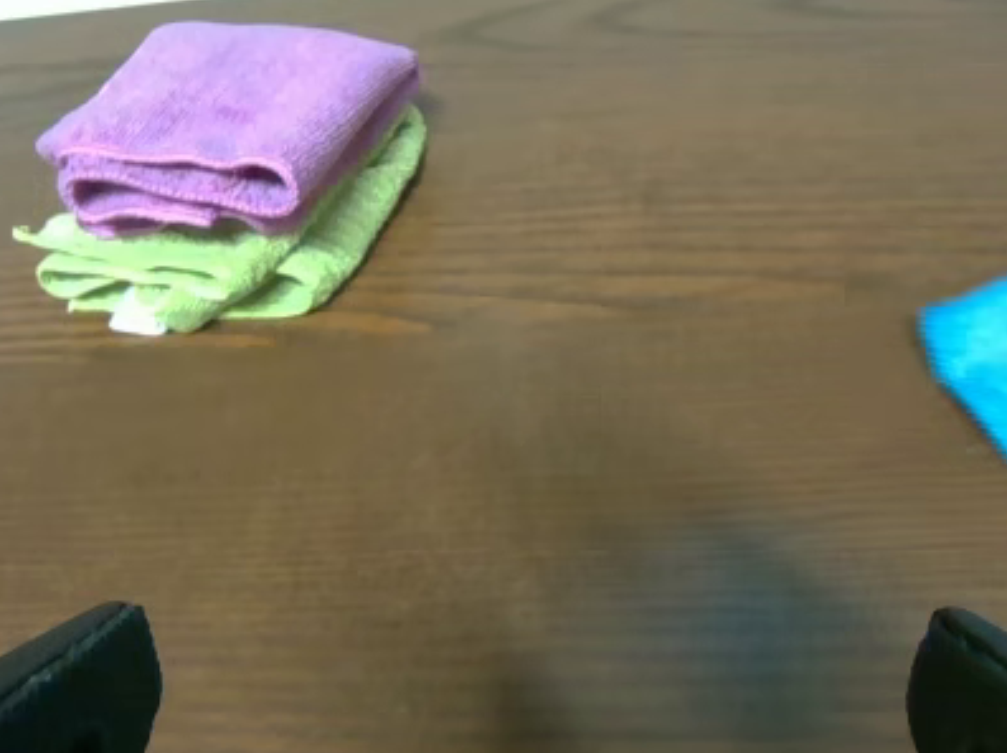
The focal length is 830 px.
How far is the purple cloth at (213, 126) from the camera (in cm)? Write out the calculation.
Physical size ≈ 13.4 cm
Edges: (46, 132), (396, 121)
Apparent size = √((396 − 46)² + (132 − 121)²) = 350 px
Distance from the camera = focal length × physical size ÷ apparent size = 830 × 13.4 ÷ 350 = 31.8 cm
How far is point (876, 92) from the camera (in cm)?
40.6
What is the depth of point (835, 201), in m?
0.349
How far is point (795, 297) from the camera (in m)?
0.312
